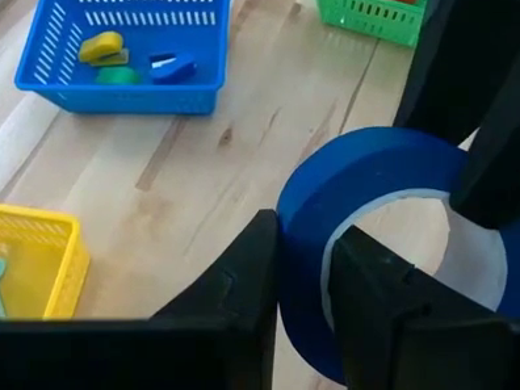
In the plane at right angles to the fingers, the tool must move to align with the blue tape roll seen at <377, 162> by 1.6 cm right and 2.1 cm up.
The horizontal offset in the image from the tool tip to the green basket seen at <382, 17> is 9.9 cm right.
Viewed through the wrist-mounted camera, the green basket seen at <382, 17> is displaced vertically from the gripper's boresight by 4.3 cm up.
As far as I can tell, the green basket seen at <382, 17> is 38.8 cm from the camera.
